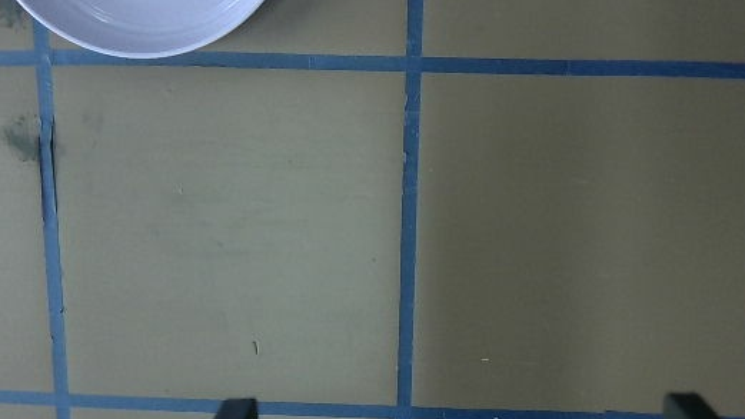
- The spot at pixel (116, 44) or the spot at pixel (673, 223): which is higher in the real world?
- It's the spot at pixel (116, 44).
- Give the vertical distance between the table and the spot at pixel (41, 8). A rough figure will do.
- Its height is 25 mm.
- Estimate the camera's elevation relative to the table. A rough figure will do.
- It's 424 mm up.
